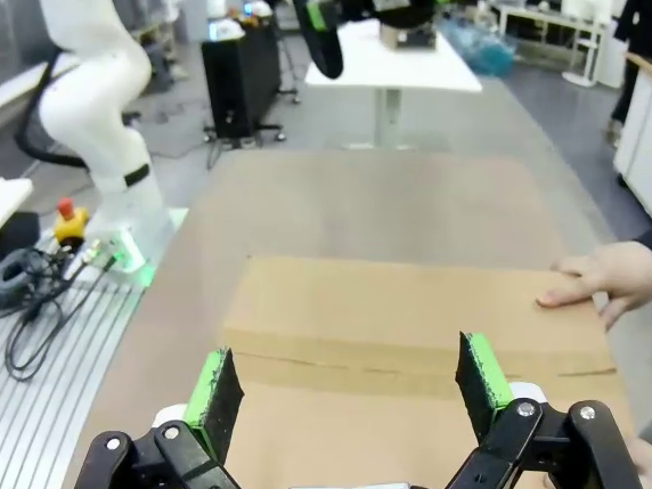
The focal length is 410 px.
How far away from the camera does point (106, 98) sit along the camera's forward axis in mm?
548

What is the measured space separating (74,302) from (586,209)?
243.6cm

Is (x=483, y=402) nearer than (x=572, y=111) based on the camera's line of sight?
Yes

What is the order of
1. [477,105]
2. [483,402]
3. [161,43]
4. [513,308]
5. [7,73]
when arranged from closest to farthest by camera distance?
[483,402] < [513,308] < [7,73] < [477,105] < [161,43]

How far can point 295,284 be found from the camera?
0.380 m

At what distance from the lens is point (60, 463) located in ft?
1.467

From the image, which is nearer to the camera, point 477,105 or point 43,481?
point 43,481

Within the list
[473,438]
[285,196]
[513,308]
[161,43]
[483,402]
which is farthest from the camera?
[161,43]

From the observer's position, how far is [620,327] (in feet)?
4.674

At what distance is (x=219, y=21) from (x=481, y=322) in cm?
241.2

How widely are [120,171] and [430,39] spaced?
1451mm

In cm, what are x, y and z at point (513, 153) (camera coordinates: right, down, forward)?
(124.6, -61.3, 253.9)

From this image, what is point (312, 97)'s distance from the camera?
324.1 centimetres

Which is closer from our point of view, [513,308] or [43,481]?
[513,308]

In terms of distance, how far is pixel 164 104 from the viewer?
3.354m

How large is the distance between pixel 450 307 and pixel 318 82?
1.158 m

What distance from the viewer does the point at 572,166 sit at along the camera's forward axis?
2.433 meters

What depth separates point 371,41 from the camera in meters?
1.676

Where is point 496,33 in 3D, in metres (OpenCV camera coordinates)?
(1.775, -2.221, 3.725)

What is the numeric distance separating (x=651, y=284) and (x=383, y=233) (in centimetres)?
36.7

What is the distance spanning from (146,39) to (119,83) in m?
4.133

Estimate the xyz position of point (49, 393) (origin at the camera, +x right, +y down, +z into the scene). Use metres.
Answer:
(-0.448, 0.238, 0.538)

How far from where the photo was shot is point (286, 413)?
281mm
